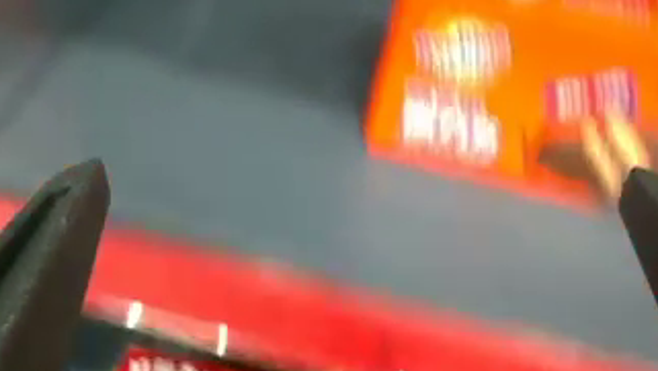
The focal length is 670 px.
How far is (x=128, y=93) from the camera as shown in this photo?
372 mm

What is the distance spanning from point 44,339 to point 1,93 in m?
0.309

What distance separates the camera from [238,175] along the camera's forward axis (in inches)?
13.51

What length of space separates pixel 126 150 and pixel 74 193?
0.243m

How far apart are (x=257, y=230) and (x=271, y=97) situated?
97 mm

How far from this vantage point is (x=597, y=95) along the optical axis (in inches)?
12.52

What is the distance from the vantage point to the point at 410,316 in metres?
0.302

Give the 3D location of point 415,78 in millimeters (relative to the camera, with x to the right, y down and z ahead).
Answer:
(43, -53, 338)

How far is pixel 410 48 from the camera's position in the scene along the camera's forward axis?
0.325 metres

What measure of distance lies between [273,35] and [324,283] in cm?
18.3

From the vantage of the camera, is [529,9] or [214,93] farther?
[214,93]

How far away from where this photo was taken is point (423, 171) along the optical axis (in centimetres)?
36.1

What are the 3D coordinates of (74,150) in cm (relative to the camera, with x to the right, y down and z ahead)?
(-12.9, -1.8, 34.0)

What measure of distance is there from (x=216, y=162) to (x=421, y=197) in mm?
107

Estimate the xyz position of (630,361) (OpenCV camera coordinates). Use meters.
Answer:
(0.133, 0.078, 0.296)

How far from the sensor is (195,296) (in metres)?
0.315

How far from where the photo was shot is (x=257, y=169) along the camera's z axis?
1.138 feet

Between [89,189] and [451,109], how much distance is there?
256mm

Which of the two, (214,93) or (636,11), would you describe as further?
(214,93)

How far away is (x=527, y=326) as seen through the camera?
30.3 cm
